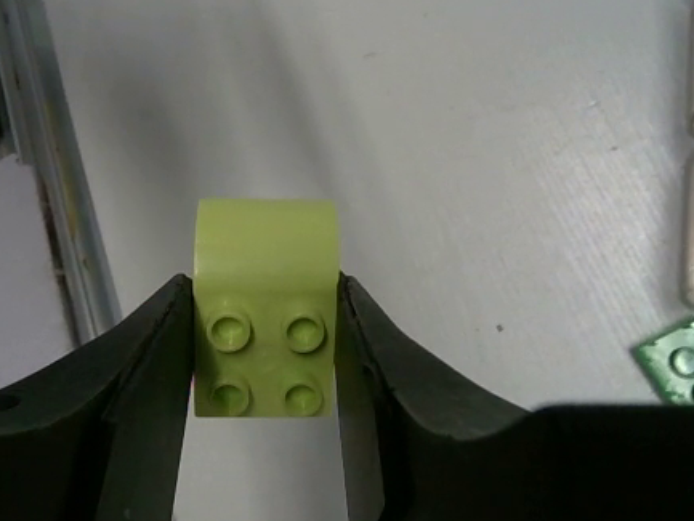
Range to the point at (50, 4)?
43.6 centimetres

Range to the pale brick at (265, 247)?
13.7 centimetres

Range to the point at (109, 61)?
41.2 centimetres

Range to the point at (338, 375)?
13.2 centimetres

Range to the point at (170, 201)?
38.5 centimetres

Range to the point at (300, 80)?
36.8 centimetres

